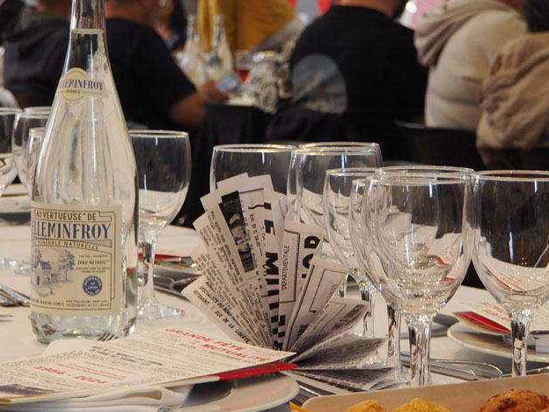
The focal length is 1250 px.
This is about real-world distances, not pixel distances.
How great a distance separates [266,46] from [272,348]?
4.81 m

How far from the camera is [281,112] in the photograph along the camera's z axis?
11.7ft

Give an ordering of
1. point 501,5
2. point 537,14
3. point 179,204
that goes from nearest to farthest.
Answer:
point 179,204, point 537,14, point 501,5

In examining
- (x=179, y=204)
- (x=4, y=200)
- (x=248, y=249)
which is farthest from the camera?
(x=4, y=200)

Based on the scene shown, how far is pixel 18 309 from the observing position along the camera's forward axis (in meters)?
1.33

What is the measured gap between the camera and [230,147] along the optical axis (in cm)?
122

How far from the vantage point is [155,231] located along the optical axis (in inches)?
52.5

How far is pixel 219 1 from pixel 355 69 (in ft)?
8.08

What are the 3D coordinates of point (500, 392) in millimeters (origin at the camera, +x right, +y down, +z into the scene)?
(160, 132, 886)

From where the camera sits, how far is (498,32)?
329 cm

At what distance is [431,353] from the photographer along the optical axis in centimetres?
117

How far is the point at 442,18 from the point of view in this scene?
3.38 metres

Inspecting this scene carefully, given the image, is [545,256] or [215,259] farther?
[215,259]

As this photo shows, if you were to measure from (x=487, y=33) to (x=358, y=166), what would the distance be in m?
2.22

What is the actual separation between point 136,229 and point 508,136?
5.69 ft

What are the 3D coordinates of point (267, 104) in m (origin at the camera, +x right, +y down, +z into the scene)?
(-0.02, -0.32, 3.88)

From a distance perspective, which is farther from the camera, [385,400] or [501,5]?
[501,5]

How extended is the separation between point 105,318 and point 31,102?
12.0 feet

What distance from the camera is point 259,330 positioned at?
1091mm

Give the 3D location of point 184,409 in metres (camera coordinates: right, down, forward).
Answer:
(-0.06, 0.14, 0.89)

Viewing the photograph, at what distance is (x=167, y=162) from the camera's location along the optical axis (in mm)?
1294

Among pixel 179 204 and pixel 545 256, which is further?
pixel 179 204

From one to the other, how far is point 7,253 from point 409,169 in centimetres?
78
